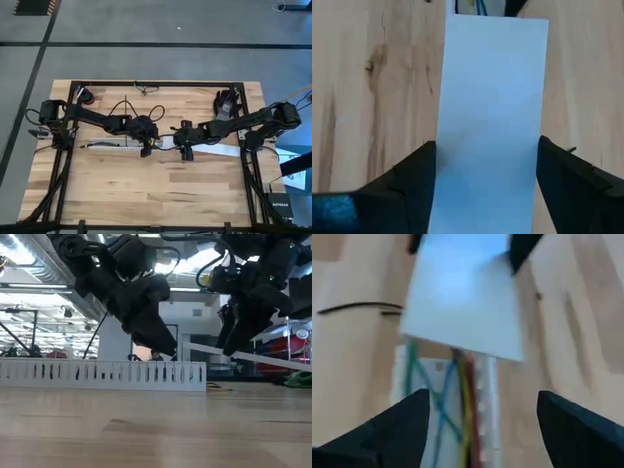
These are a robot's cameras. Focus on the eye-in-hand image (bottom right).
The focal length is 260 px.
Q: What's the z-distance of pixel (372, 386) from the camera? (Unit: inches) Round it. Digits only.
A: 7
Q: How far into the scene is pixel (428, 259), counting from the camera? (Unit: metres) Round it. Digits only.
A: 0.14
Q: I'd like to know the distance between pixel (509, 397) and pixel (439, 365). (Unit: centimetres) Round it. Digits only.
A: 6
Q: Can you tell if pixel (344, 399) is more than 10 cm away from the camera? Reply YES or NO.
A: YES
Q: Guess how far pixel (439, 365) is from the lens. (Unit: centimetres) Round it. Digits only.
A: 20
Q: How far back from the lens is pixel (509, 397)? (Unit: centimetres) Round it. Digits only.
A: 20
